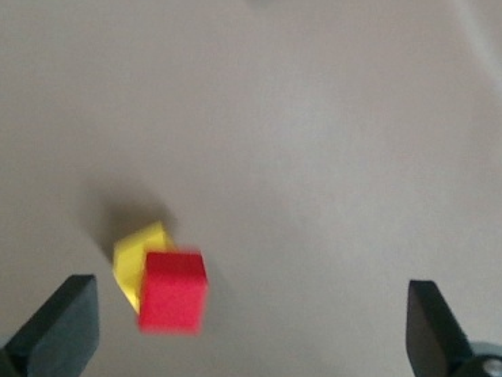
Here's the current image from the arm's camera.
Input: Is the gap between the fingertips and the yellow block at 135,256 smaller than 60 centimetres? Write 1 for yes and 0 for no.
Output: 1
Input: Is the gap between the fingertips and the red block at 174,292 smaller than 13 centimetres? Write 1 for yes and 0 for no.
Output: 0
